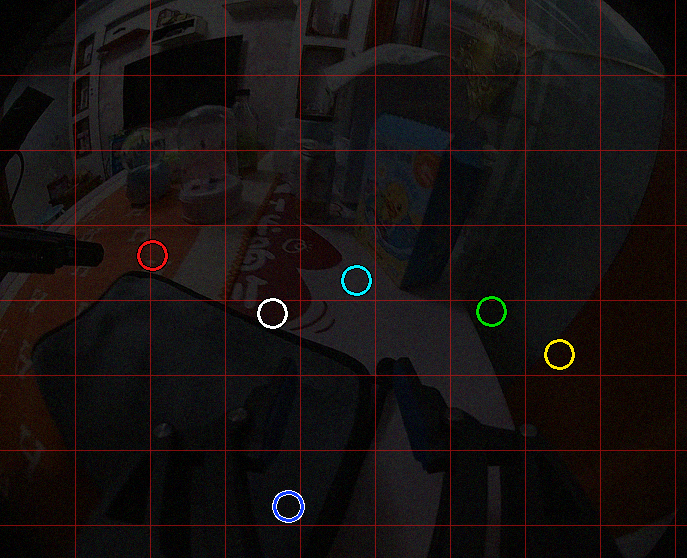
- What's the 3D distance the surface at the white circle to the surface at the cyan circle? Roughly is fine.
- About 102 millimetres, straight-line.
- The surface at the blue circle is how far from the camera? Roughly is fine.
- It's 109 millimetres away.
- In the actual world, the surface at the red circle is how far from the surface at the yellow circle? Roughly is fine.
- Close to 464 millimetres.
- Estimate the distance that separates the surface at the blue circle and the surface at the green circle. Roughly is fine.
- I'd say 432 millimetres.
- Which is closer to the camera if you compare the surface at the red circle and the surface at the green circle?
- I'd say the surface at the red circle.
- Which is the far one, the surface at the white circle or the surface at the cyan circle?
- the surface at the cyan circle
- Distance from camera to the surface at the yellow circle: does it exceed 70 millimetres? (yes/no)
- Yes
